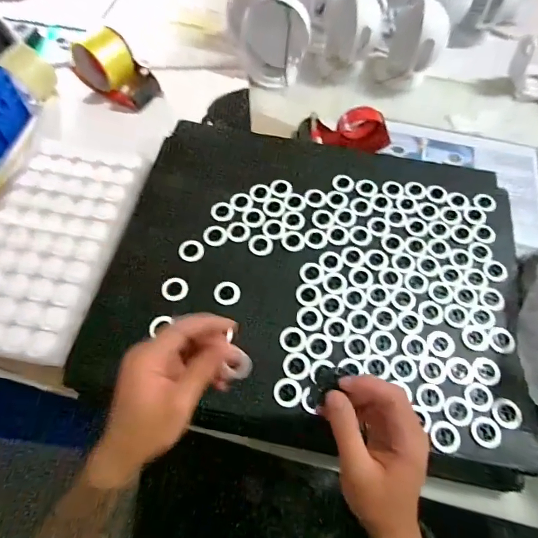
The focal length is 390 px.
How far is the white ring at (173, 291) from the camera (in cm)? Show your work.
Opposite edges: (160, 288), (188, 288)
Physical size ≈ 3.2 cm
Apparent size = 188 - 160 = 28 px
Depth = focal length * physical size / apparent size = 390 * 3.2 / 28 = 44.6 cm
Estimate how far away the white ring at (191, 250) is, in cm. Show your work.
Opposite edges: (177, 251), (204, 251)
Physical size ≈ 3.2 cm
Apparent size = 204 - 177 = 27 px
Depth = focal length * physical size / apparent size = 390 * 3.2 / 27 = 46.2 cm
